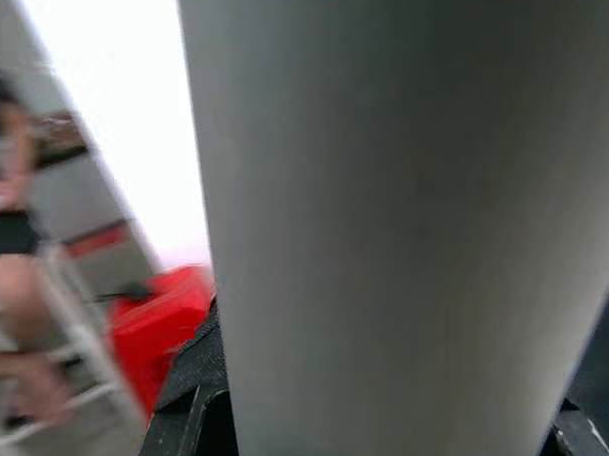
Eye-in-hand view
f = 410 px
Estimate how far the spot at (516, 288) lies from the spot at (374, 379) in the physical scene.
A) 2.2 cm
B) 4.0 cm
Answer: A)
I want to know how far the spot at (516, 288) is from the camera.
A) 4.6 cm
B) 2.2 cm
C) 9.7 cm
D) 1.0 cm
Answer: A)
If I'm looking through this camera, how far away is the spot at (196, 365)?
A) 15.1 cm
B) 10.2 cm
C) 6.9 cm
Answer: C)
whats closer to the camera the spot at (288, 78) or the spot at (220, 417)
A) the spot at (288, 78)
B) the spot at (220, 417)
Answer: A)
i need the depth for the spot at (265, 147)
A) 7.5 cm
B) 4.4 cm
Answer: B)
depth of the spot at (261, 37)
A) 6.5 cm
B) 10.5 cm
C) 2.5 cm
D) 4.1 cm
Answer: D)
The spot at (374, 379): more than 3 cm from the lens or not?
A) No
B) Yes
Answer: B)
Let me check the distance from the spot at (261, 37) to the spot at (196, 365).
A) 5.4 cm
B) 3.7 cm
C) 11.0 cm
D) 7.7 cm
Answer: A)
